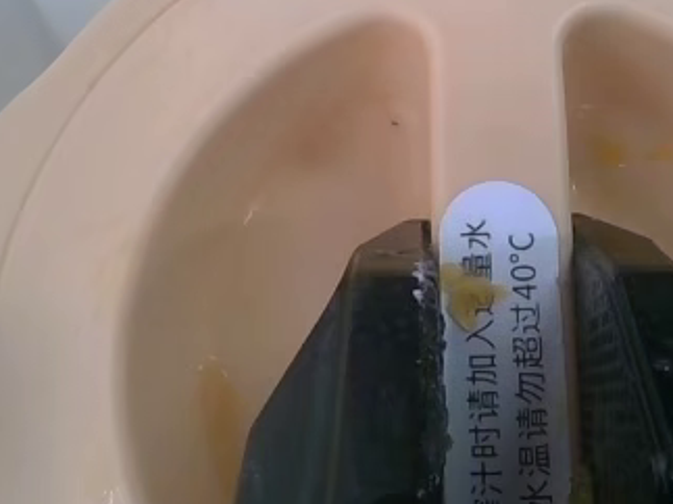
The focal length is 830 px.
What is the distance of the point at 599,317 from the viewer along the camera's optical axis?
0.08m

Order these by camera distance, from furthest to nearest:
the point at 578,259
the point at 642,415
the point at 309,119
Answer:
the point at 309,119 → the point at 578,259 → the point at 642,415

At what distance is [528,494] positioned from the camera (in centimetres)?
8.0

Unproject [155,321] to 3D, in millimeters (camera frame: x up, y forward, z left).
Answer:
(-8, 103, 22)

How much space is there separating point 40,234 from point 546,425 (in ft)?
0.21

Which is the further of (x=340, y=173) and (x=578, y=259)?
(x=340, y=173)

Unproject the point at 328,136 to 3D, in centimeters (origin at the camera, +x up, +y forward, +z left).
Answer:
(1.6, 11.5, 0.1)

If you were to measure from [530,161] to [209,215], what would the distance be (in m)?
0.04

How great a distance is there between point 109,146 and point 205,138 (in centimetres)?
1.2

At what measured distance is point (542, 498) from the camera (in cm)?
8.0

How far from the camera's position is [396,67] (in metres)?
0.11

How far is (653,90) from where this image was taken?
10.9cm

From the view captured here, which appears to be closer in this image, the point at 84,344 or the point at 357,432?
the point at 357,432

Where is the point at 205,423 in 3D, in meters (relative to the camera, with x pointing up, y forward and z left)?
(-0.021, 0.106, 0.016)

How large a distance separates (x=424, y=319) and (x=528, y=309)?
0.01m

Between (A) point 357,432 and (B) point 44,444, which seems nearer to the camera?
(A) point 357,432

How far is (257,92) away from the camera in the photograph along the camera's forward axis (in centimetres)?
10.6

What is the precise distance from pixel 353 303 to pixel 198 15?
0.05 metres

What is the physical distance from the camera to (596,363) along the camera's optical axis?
3.03 inches

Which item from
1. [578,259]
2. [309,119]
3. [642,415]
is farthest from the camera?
[309,119]

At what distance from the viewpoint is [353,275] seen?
85mm

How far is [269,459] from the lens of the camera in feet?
0.22

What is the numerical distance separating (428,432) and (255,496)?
0.01 metres
